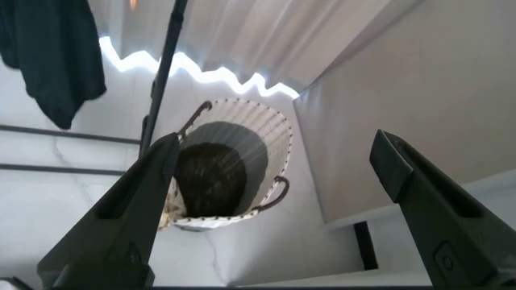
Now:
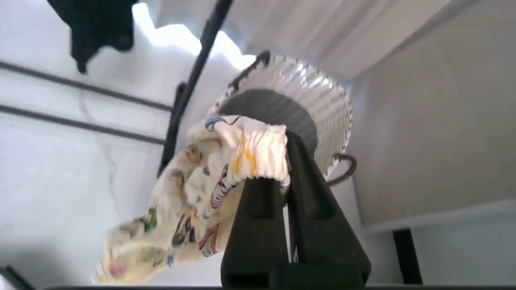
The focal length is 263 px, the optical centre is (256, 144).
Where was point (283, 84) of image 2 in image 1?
[232, 116]
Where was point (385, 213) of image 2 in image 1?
[342, 211]
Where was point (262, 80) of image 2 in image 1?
[212, 117]
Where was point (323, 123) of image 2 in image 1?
[272, 144]
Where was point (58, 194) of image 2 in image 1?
[42, 233]
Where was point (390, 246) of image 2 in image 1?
[351, 239]
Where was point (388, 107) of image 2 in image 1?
[338, 115]
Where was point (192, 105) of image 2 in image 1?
[158, 135]
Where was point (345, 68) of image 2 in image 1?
[300, 80]
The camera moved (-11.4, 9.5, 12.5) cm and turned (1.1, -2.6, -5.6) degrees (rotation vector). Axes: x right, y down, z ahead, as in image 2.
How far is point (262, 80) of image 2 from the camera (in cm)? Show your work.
Match in image 1: (212, 117)
Lens distortion: small
With the camera's turn undone = (212, 117) rotated by (-1.1, 2.6, 5.6) degrees = (227, 119)
Disparity in y = 119 - 80 = 39 px
Pixels from centre = 119 - 144 = -25 px
Depth = (focal length × move down - pixels from centre × move ahead) / disparity = (263 × 9.5 - (-25) × 12.5) / 39 = (2498.5 - (-312.5)) / 39 = 2811 / 39 = 72.1 cm
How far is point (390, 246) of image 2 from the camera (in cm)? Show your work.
Match in image 1: (351, 239)
Lens distortion: small
With the camera's turn undone = (351, 239) rotated by (-1.1, 2.6, 5.6) degrees = (355, 256)
Disparity in x = 355 - 390 = -35 px
Pixels from centre = 355 - 256 = 99 px
Depth = (focal length × move right - pixels from centre × move ahead) / disparity = (263 × (-11.4) - 99 × 12.5) / (-35) = (-2998.2 - 1237.5) / (-35) = -4235.7 / (-35) = 121.0 cm
